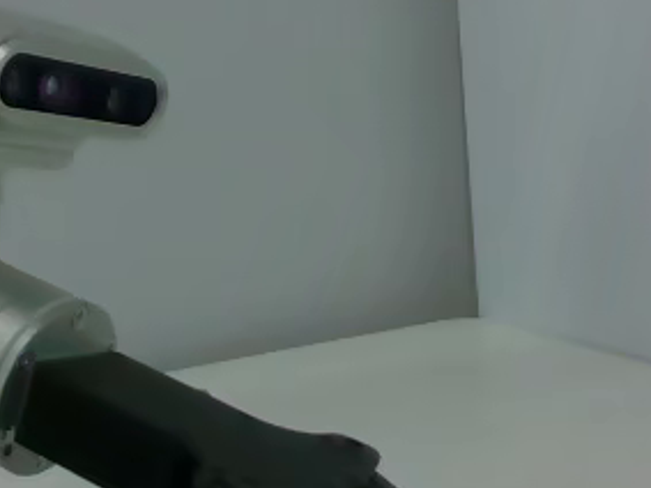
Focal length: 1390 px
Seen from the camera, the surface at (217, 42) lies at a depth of 90 cm.
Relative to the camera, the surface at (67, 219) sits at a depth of 87 cm.
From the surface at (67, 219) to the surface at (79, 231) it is 1 cm.
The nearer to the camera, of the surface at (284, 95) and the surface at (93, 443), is the surface at (93, 443).
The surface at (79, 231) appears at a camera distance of 88 cm.
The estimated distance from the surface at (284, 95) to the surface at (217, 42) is 6 cm.
